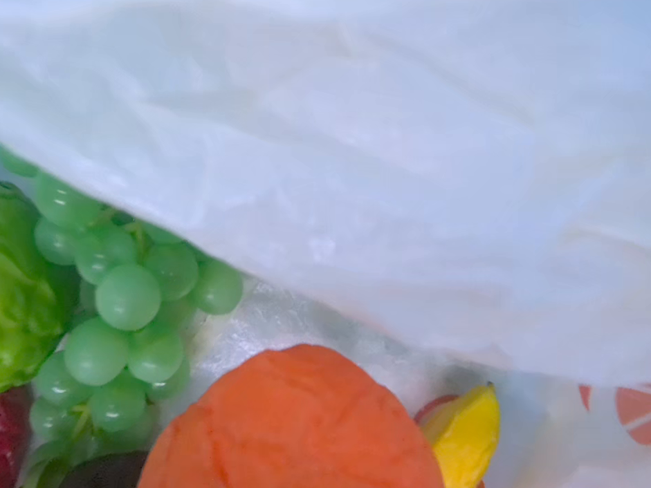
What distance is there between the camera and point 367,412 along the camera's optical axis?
0.086m

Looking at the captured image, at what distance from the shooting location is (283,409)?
0.082 m

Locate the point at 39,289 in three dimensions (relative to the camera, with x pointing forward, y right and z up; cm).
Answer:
(14.0, -9.2, -1.4)

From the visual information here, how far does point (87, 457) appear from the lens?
162 millimetres

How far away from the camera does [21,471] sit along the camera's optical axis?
16.5 centimetres

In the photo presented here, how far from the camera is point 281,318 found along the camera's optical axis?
0.181 meters

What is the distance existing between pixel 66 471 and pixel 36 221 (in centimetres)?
8.6

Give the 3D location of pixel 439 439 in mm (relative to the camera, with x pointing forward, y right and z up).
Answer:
(143, 34, -57)

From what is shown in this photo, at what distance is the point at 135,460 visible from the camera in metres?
0.149

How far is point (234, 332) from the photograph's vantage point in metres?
0.181

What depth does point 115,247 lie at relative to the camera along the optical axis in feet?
0.431

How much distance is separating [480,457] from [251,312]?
9.2 cm

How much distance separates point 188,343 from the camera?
181 mm

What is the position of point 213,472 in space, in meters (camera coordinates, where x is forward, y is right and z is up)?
(0.075, -0.019, -0.037)
